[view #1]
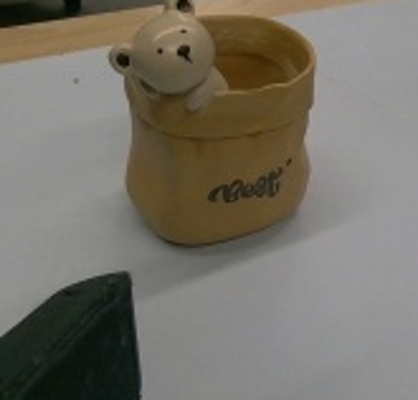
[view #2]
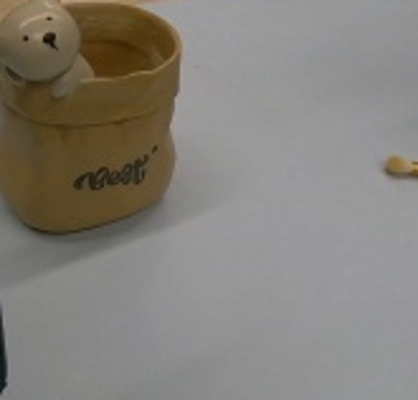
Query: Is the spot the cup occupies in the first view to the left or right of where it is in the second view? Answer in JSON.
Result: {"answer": "right"}
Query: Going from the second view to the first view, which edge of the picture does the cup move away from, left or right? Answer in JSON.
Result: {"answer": "left"}
